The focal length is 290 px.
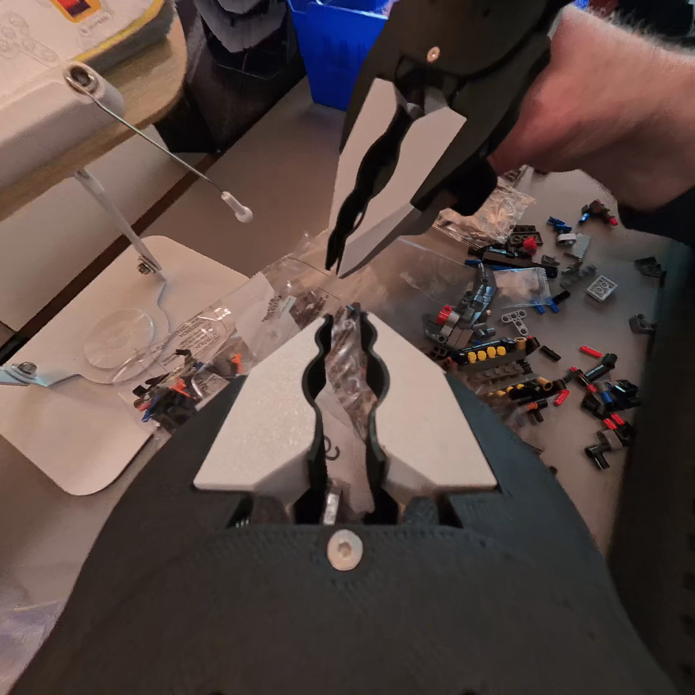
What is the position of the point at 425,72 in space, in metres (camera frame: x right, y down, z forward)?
(0.038, -0.134, 0.142)

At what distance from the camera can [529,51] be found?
0.376 feet

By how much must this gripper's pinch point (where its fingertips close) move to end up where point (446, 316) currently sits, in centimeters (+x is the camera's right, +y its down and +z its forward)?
(8.4, -1.1, 9.6)

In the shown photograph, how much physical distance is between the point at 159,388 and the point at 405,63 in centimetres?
27.1

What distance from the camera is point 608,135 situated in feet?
0.513

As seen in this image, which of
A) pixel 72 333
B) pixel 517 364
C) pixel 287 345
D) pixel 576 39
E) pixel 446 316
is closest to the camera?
pixel 287 345

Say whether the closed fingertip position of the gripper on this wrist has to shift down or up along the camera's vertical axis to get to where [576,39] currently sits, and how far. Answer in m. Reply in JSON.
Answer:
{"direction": "up", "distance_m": 0.127}

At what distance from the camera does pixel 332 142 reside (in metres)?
0.379

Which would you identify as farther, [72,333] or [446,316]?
[72,333]

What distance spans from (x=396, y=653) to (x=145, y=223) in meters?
0.429

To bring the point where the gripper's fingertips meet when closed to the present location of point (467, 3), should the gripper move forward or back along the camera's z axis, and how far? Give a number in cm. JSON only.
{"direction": "back", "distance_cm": 2.8}

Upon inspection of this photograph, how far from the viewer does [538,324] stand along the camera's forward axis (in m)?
0.262

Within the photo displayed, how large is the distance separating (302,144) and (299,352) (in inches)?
15.20

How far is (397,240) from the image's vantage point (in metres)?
0.309

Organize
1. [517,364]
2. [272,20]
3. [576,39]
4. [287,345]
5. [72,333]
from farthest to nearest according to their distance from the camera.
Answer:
[272,20] → [72,333] → [517,364] → [576,39] → [287,345]

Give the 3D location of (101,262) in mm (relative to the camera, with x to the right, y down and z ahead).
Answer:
(-270, -93, 320)

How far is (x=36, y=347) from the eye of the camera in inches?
10.87

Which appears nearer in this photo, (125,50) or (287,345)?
(287,345)

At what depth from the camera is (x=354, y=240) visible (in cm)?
17.0

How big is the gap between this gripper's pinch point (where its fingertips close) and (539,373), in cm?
19.0

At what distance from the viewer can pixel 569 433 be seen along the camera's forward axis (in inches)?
8.85

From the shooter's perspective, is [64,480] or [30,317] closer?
[64,480]

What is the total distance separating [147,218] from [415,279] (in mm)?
319

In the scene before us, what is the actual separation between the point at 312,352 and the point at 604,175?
0.228 m

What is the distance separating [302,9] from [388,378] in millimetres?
481

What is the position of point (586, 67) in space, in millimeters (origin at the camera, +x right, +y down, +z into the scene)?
(114, -133, 139)

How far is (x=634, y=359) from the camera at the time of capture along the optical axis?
9.61 inches
